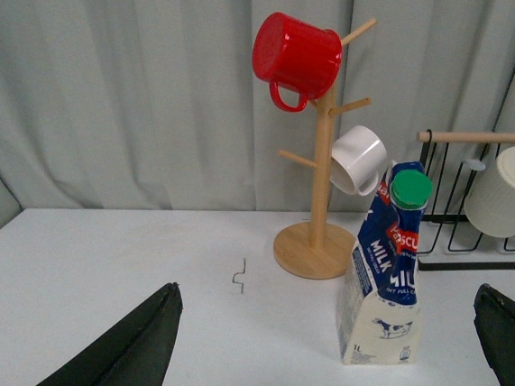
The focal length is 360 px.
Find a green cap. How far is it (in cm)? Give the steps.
Pixel: (411, 187)
Opposite edges: (390, 189), (431, 189)
Span in the image = 431 - 390 = 41 px
Physical span ≈ 3.1 cm
Distance = focal length × physical span / span in the image = 360 × 3.1 / 41 = 27.2 cm
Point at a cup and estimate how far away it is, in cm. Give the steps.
Pixel: (295, 54)
Opposite edges: (278, 107), (307, 24)
Span in the image = √((307 - 278)² + (107 - 24)²) = 88 px
Physical span ≈ 8.6 cm
Distance = focal length × physical span / span in the image = 360 × 8.6 / 88 = 35.2 cm
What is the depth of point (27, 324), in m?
0.42
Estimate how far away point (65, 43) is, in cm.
45.2
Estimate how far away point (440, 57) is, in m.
0.48
